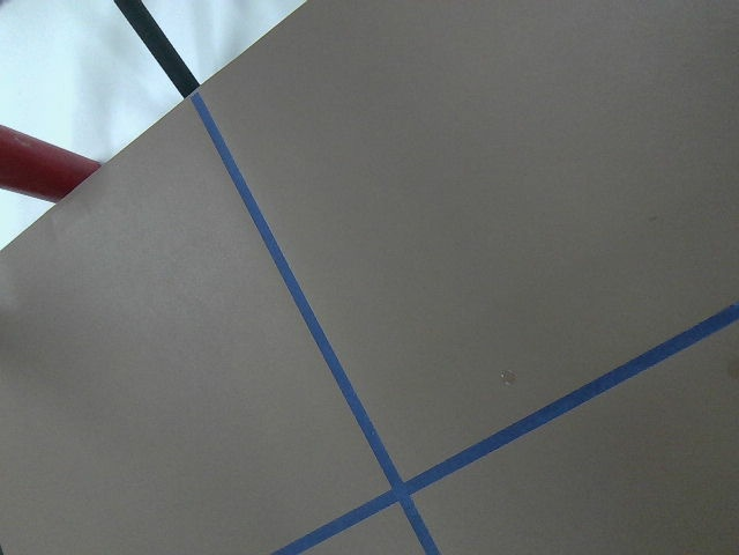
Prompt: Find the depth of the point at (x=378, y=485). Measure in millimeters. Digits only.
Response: 415

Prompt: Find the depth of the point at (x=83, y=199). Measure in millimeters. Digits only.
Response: 538

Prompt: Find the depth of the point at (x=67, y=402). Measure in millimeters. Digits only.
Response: 518

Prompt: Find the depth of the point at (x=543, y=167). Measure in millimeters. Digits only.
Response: 400

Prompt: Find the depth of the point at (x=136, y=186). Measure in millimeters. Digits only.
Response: 518

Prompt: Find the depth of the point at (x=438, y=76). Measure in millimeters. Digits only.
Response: 433

